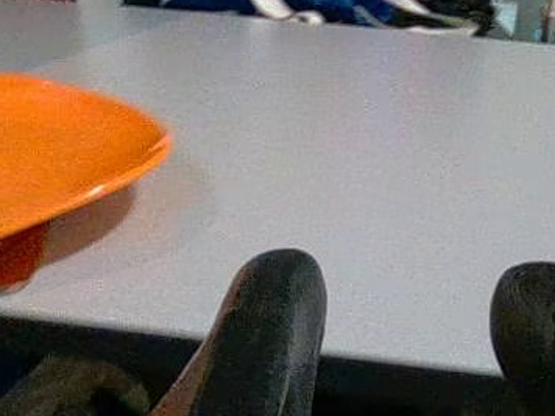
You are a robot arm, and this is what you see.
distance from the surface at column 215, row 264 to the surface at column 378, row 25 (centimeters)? ~78.0 cm
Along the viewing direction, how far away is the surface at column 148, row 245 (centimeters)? ~26.1 cm
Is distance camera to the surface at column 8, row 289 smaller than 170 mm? no
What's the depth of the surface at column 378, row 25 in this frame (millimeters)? ~949 mm
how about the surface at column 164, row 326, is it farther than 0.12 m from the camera yes
